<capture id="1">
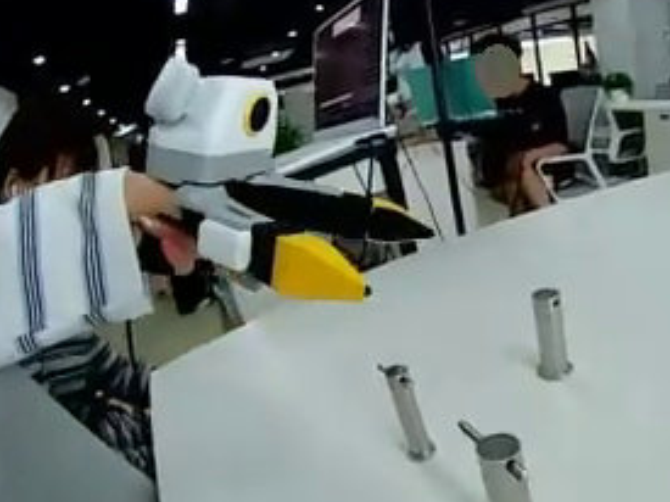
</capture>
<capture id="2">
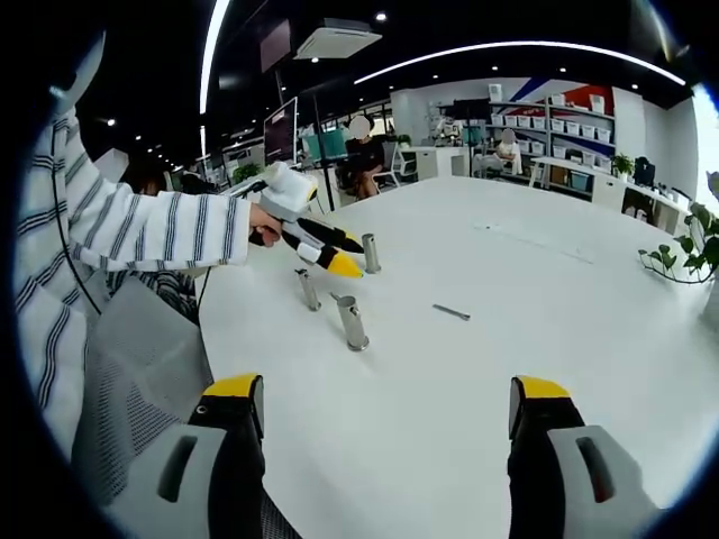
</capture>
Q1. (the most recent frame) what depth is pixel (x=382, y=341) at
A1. The camera sees pixel (x=382, y=341) at a depth of 0.269 m.

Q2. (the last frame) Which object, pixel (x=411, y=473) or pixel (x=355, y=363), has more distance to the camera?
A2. Between pixel (x=411, y=473) and pixel (x=355, y=363), the object deeper in the scene is pixel (x=355, y=363).

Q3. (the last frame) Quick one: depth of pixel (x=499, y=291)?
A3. Pixel (x=499, y=291) appears at a camera distance of 0.311 m.

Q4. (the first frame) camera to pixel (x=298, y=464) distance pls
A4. The distance between the lens and pixel (x=298, y=464) is 0.340 m.

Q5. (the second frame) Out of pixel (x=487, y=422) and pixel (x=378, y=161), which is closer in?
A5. Of pixel (x=487, y=422) and pixel (x=378, y=161), the shallower in depth is pixel (x=487, y=422).

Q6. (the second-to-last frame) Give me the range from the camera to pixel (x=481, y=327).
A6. In camera coordinates, pixel (x=481, y=327) has a depth of 0.454 m.

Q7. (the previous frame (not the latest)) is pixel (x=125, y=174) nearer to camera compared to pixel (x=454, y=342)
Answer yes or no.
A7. yes

